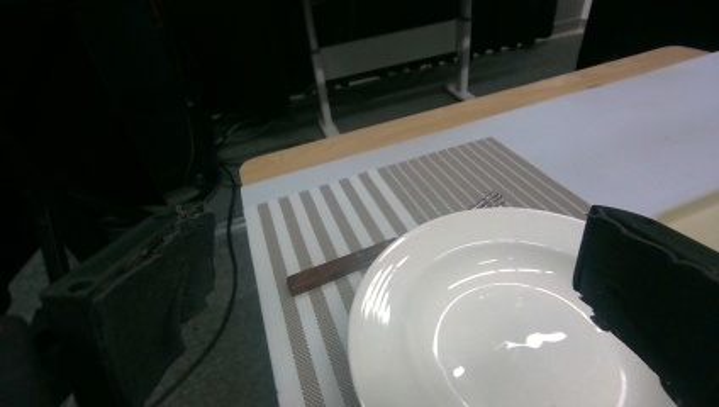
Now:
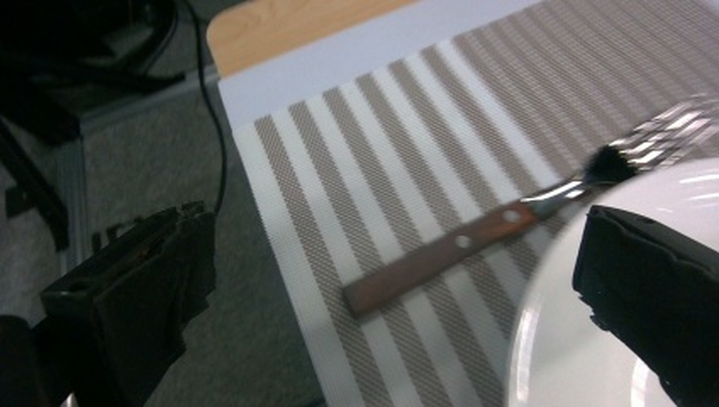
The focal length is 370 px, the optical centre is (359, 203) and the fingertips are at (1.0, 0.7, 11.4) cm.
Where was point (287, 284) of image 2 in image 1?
[257, 278]
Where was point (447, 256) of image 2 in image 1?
[350, 264]
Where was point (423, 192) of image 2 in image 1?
[345, 237]
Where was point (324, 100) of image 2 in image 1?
[299, 196]
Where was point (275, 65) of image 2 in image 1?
[275, 179]
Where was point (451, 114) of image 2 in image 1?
[369, 203]
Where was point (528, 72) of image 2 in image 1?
[414, 184]
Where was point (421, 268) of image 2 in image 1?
[333, 268]
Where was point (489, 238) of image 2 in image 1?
[374, 254]
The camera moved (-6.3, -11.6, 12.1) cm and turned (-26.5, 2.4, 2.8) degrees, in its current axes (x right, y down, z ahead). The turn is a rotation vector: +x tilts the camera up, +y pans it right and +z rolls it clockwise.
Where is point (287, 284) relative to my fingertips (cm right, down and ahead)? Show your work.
Same point in image 1: (257, 278)
Lens distortion: small
Without the rotation = (257, 278) rotated by (26.5, -2.4, -2.8) degrees = (238, 109)
Shift in y = 109 − 284 = -175 px
Pixels from centre = 109 − 203 = -94 px
Depth = (focal length × move down − pixels from centre × move ahead) / shift = (370 × (-11.6) − (-94) × 12.1) / (-175) = (-4292 − (-1137.4)) / (-175) = -3154.6 / (-175) = 18.0 cm
Right of the camera = (x − centre x) × depth / focal length = (287 − 359) × 18.0 / 370 = -3.5 cm
Down from the camera = (y − centre y) × depth / focal length = (284 − 203) × 18.0 / 370 = 3.9 cm
From the fingertips = (right, down, depth) − fingertips = (-3.5, 3.9, 18.0) − (1.0, 0.7, 11.4) = (-4.5, 3.2, 6.6) cm
Between the fingers? no
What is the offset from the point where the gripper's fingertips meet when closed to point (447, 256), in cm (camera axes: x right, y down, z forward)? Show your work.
Same point in image 1: (350, 264)
Lens distortion: small
Without the rotation = (350, 264) rotated by (26.5, -2.4, -2.8) degrees = (332, 90)
Shift in y = 90 − 256 = -166 px
Pixels from centre = 90 − 203 = -113 px
Depth = (focal length × move down − pixels from centre × move ahead) / shift = (370 × (-11.6) − (-113) × 12.1) / (-166) = (-4292 − (-1367.3)) / (-166) = -2924.7 / (-166) = 17.6 cm
Right of the camera = (x − centre x) × depth / focal length = (447 − 359) × 17.6 / 370 = 4.2 cm
Down from the camera = (y − centre y) × depth / focal length = (256 − 203) × 17.6 / 370 = 2.5 cm
From the fingertips = (right, down, depth) − fingertips = (4.2, 2.5, 17.6) − (1.0, 0.7, 11.4) = (3.2, 1.8, 6.2) cm
Between the fingers? no
